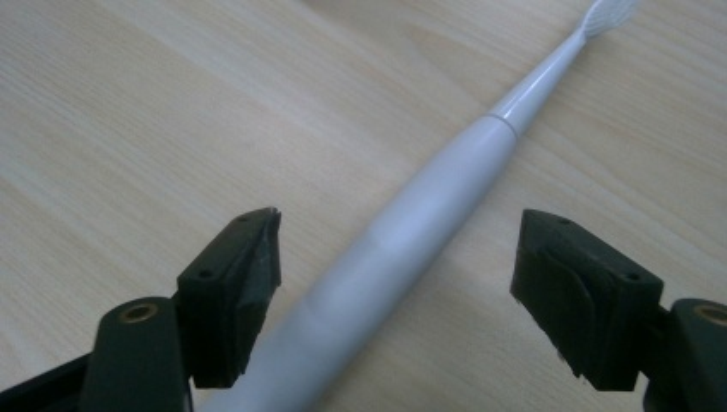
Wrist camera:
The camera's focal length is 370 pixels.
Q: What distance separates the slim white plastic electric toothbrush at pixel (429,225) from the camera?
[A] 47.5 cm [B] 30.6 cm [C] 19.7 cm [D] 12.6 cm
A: D
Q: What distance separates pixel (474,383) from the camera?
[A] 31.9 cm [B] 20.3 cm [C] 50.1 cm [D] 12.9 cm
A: D
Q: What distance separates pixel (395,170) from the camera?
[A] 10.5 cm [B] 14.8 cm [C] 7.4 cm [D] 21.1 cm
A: B
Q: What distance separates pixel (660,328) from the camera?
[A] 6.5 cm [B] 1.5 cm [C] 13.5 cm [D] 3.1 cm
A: A
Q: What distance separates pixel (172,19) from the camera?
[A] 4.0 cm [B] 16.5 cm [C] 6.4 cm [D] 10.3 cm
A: B
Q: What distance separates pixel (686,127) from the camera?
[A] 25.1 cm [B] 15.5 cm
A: B
